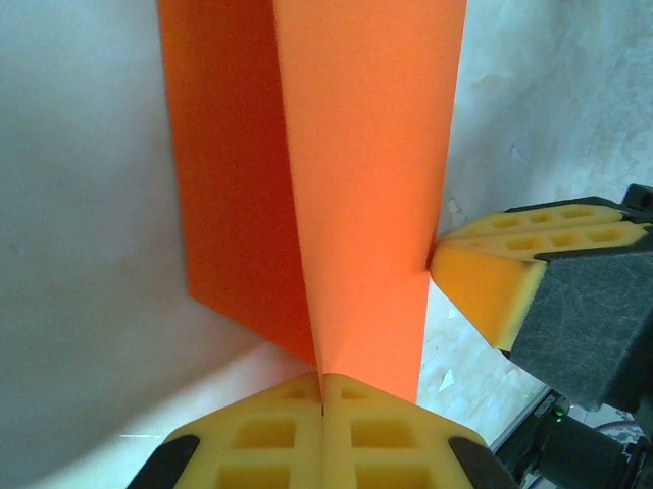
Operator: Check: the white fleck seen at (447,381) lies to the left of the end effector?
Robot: no
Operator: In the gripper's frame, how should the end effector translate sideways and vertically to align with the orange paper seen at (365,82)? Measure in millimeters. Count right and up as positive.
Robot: [10, 66]
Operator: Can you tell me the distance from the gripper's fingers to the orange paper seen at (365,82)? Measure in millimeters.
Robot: 75
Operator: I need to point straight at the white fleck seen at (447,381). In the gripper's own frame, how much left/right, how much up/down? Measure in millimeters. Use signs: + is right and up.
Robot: [64, -80]
